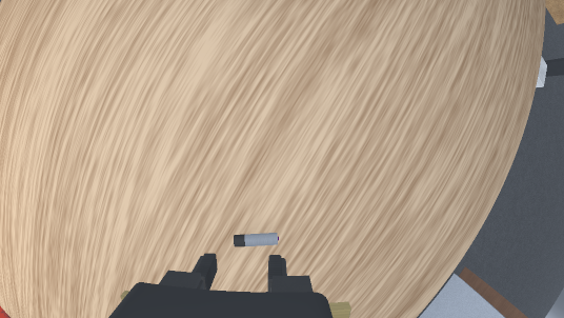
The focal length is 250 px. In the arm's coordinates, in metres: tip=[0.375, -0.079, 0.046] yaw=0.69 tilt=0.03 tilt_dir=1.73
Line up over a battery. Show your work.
Battery: pixel (256, 239)
Going straight down, the gripper lands at: (255, 205)
Gap right in the image: about 0.001 m
Gap up in the image: about -0.037 m
Image right, in the arm's axes = (cos(yaw), sin(yaw)) = (cos(0.69), sin(0.69)) = (0.771, 0.637)
Image up, in the arm's axes = (-sin(yaw), cos(yaw)) = (-0.637, 0.771)
Move = gap right * image right + gap up * image up = 0.001 * (0.771, 0.637) + (-0.037) * (-0.637, 0.771) = (0.024, -0.028) m
Target = tip + move = (0.375, -0.079) + (0.024, -0.028) = (0.399, -0.107) m
Distance to move = sqrt(0.024^2 + (-0.028)^2) = 0.037 m
Already lined up (within 0.02 m)? 0.037 >= 0.02, so no
